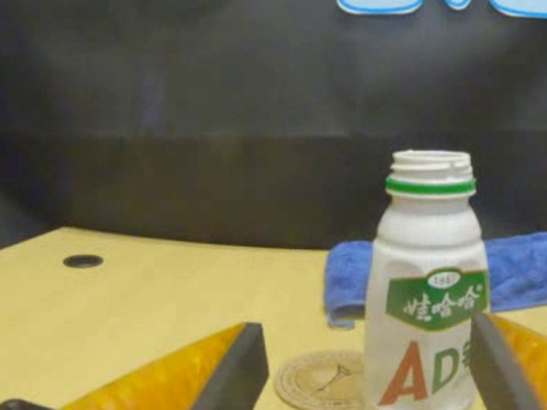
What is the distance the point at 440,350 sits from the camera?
18.2 cm

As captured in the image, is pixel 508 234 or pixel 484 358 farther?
pixel 508 234

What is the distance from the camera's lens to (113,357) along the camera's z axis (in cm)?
37.4

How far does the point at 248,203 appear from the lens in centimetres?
67.7

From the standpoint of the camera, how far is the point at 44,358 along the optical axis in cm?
35.4

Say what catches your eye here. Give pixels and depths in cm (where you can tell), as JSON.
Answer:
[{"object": "round coaster", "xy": [317, 382], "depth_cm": 33.1}, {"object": "white water bottle", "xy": [422, 319]}]

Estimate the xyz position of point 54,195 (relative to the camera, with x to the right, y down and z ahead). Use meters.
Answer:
(-0.393, -0.003, 0.748)

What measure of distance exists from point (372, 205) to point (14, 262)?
543mm

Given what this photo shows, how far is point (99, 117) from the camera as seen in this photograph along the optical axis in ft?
2.235

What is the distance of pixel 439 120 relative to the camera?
0.583 meters

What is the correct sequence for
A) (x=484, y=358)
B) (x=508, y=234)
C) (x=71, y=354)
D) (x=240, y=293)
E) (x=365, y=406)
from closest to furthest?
(x=484, y=358), (x=365, y=406), (x=71, y=354), (x=240, y=293), (x=508, y=234)

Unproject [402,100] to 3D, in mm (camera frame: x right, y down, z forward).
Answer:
(173, -159, 584)

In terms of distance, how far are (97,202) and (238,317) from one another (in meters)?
0.395

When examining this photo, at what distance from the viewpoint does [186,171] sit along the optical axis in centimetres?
68.0

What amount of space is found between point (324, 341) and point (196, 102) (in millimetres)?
420

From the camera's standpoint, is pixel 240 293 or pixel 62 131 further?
pixel 62 131

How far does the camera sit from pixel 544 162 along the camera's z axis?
0.574 metres
